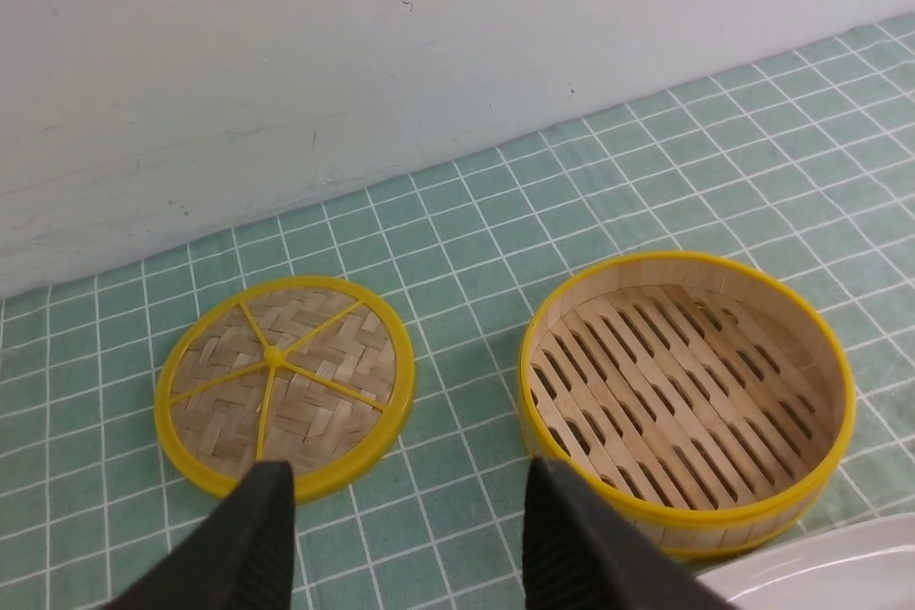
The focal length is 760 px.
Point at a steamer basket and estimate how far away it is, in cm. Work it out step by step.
Position in the image: (686, 508)
Opposite edges: (552, 294), (823, 489)
Apparent size = √((823 - 552)² + (489 - 294)²) = 334 px
Physical size ≈ 23.1 cm
Depth = focal length · physical size / apparent size = 760 · 23.1 / 334 = 52.6 cm
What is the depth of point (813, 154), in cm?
75.4
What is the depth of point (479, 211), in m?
0.784
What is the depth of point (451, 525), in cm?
58.0
